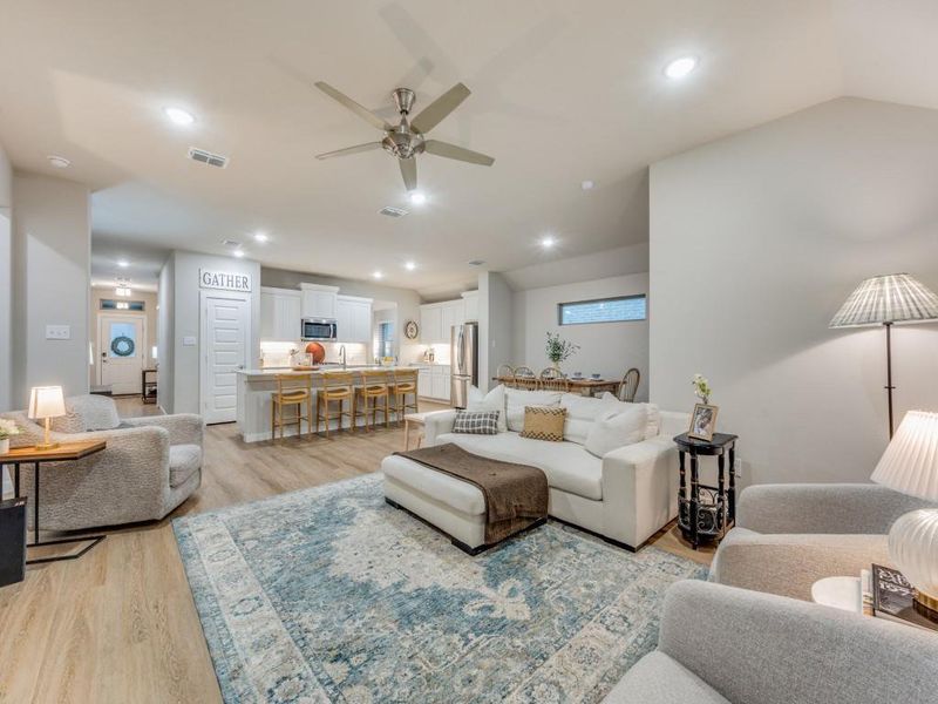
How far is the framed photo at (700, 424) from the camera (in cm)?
259.6
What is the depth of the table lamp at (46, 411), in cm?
236.5
